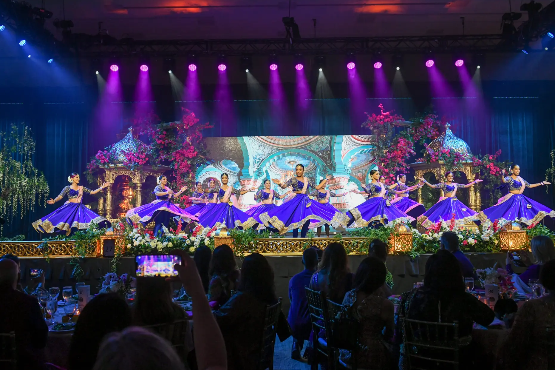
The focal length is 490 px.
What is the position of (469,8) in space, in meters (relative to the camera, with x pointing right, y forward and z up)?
(4.18, 10.72, 3.84)

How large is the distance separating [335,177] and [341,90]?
220 cm

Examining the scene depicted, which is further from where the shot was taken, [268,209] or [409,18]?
[409,18]

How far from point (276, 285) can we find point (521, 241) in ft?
12.2

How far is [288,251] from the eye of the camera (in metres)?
7.44

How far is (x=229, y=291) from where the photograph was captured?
11.9 feet

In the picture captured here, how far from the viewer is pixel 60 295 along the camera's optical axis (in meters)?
6.94

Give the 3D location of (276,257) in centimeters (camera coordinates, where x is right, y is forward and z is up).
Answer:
(-1, 722, -106)

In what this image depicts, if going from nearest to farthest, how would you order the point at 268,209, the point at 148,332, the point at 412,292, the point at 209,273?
the point at 148,332, the point at 412,292, the point at 209,273, the point at 268,209

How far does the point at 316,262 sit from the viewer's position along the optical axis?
4.74 meters

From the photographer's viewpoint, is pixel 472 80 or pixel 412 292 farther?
pixel 472 80

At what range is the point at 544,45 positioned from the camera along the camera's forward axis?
9.46 metres

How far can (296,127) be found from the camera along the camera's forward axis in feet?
41.7

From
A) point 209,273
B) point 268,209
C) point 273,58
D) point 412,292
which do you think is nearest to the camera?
point 412,292

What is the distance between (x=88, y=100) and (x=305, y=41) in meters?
5.92

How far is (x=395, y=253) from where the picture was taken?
7.19m

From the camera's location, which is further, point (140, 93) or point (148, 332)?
point (140, 93)

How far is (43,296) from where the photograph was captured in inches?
146

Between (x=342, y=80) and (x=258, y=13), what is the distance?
8.94ft

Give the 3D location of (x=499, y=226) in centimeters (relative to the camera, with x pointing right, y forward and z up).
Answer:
(352, 782, -66)

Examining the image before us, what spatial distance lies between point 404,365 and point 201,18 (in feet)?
32.1

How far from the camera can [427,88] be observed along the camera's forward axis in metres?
12.2

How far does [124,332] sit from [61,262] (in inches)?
271
